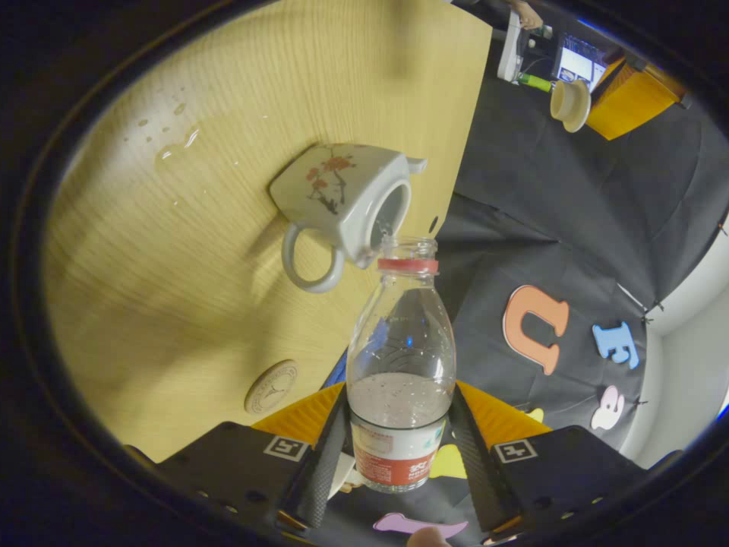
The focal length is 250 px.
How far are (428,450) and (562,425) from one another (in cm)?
83.9

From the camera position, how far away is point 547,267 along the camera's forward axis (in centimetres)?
67.0

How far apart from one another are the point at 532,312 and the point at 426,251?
2.467ft

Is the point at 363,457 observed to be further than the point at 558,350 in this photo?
No

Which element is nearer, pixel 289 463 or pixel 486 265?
pixel 289 463

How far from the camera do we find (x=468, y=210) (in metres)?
0.796

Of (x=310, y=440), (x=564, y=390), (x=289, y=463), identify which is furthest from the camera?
(x=564, y=390)

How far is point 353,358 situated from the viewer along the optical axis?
0.115m

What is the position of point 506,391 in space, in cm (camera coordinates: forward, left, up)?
(59.8, -42.9, -40.8)

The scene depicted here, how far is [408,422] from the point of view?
97mm

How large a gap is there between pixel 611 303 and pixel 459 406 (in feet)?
3.071

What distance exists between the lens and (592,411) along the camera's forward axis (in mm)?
467

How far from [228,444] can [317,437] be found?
1.52 inches

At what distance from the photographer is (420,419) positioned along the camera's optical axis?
97 mm

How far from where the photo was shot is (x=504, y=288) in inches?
27.20

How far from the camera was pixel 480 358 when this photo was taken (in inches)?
26.08

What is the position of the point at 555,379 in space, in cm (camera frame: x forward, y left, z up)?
(56.9, -61.7, -38.3)

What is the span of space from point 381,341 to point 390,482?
0.351 ft

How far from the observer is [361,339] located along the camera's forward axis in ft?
0.376

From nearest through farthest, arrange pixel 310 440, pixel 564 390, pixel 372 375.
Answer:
pixel 310 440 → pixel 372 375 → pixel 564 390

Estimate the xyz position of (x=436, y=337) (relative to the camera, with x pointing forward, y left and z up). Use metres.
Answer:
(0.108, -0.033, -0.033)

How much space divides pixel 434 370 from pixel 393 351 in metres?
0.022

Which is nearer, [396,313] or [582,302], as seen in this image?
[396,313]
